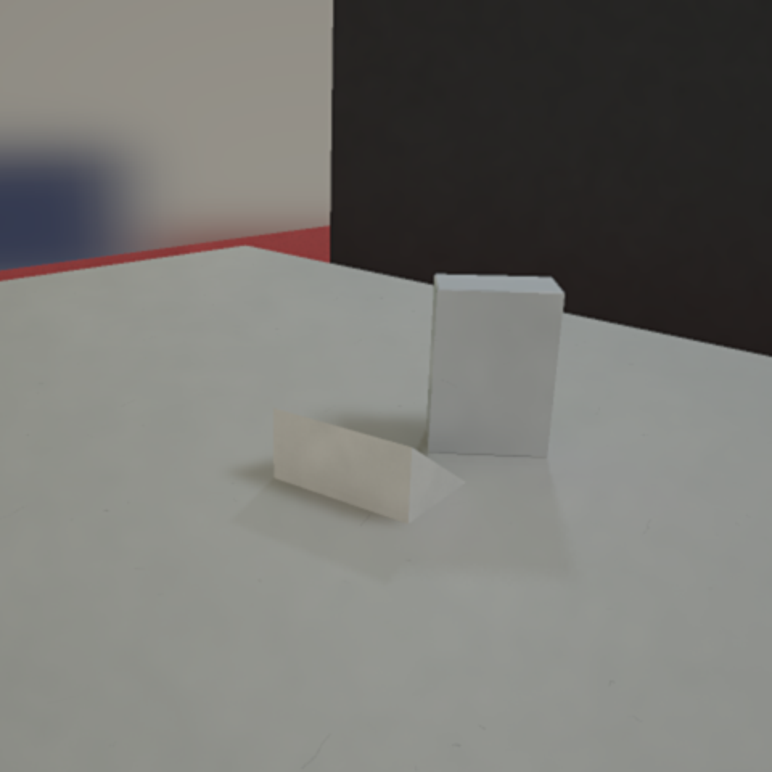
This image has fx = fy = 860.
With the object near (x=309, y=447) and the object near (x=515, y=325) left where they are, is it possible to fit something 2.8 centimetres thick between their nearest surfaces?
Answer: No.
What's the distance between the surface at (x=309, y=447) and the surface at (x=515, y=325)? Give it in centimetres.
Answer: ~11.8 centimetres.
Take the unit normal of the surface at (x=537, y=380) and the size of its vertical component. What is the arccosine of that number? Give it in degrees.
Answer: ~90 degrees.
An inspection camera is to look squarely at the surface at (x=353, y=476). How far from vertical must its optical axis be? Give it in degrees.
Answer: ~90 degrees.
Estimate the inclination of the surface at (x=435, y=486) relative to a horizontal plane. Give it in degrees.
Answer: ~90 degrees.
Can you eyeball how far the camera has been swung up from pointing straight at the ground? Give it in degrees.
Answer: ~71 degrees.
